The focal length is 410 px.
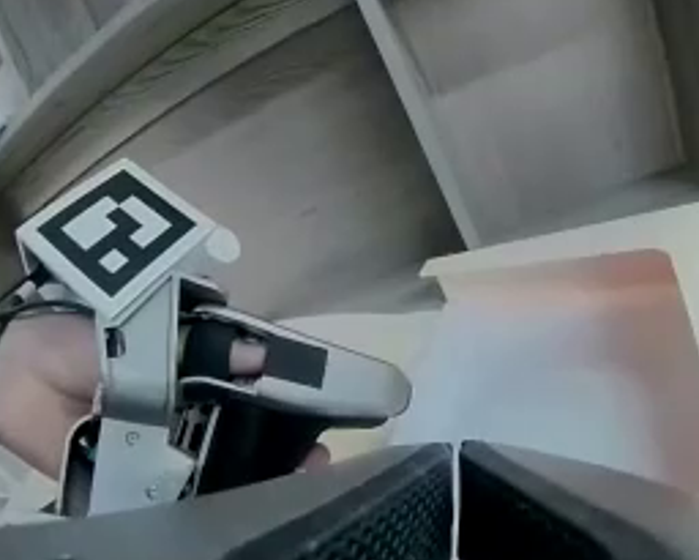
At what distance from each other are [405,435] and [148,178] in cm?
21.3

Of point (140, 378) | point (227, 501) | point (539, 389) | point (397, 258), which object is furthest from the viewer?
point (397, 258)

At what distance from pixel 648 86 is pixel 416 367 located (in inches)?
14.32

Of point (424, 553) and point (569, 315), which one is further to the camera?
point (569, 315)

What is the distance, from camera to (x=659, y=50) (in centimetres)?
29.4

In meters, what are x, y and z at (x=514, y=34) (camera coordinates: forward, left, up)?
(0.328, -0.148, 0.236)

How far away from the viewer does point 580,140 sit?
366 millimetres

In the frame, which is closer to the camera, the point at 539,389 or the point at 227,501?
the point at 227,501

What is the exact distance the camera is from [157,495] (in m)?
0.154

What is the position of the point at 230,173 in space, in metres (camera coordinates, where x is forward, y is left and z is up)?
(0.474, 0.140, 0.120)

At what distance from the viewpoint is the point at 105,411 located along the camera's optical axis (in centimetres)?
15.4

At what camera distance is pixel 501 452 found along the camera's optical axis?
0.311ft

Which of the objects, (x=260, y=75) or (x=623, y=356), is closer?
(x=623, y=356)

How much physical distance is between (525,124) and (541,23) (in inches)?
4.05

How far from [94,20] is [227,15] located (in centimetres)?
18.8

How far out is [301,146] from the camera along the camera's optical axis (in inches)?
17.28

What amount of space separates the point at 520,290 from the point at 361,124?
0.784 ft

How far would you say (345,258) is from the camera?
0.499 m

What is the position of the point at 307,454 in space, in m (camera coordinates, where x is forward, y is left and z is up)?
(0.214, 0.024, -0.091)

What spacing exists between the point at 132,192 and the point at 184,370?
0.084 m

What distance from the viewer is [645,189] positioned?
34.8 centimetres

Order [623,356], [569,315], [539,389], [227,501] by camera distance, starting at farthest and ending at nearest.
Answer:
[569,315] → [539,389] → [623,356] → [227,501]

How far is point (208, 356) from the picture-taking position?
0.182 metres
